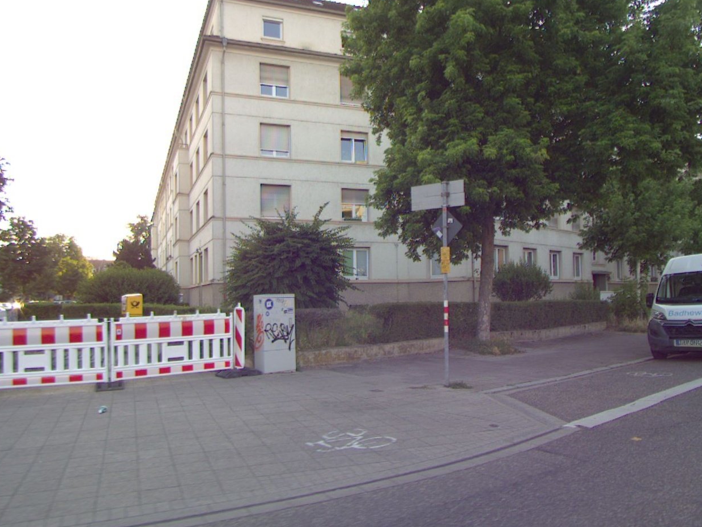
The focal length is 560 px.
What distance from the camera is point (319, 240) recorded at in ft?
55.1

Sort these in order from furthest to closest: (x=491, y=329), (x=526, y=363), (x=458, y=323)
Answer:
(x=491, y=329) > (x=458, y=323) > (x=526, y=363)

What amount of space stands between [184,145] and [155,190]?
3276cm

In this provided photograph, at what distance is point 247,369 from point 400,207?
6.67 m

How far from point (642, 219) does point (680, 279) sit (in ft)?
27.4

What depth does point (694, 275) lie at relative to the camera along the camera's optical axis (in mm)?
14529

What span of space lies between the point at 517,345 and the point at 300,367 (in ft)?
22.7

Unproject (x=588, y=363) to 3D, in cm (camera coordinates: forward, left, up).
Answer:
(1182, -491, -200)

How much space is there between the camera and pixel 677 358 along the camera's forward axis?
40.9ft

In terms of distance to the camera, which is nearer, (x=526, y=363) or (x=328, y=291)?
(x=526, y=363)

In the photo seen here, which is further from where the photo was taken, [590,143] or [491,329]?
[491,329]

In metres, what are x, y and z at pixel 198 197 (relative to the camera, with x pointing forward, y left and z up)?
(31.52, 8.76, 3.63)

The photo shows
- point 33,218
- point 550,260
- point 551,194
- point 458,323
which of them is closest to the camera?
point 551,194

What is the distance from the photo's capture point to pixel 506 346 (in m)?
14.6

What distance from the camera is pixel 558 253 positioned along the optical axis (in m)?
35.7

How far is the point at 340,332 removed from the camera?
12.8 m

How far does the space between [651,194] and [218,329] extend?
19.7 m

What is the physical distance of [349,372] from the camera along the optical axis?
1043 cm

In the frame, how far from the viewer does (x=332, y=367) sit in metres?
10.9

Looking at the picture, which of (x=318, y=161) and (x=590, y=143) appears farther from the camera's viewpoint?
(x=318, y=161)

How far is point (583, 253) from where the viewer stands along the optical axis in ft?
125

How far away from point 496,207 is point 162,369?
9.95m

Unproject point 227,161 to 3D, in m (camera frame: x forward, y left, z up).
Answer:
(27.49, 6.15, 4.84)
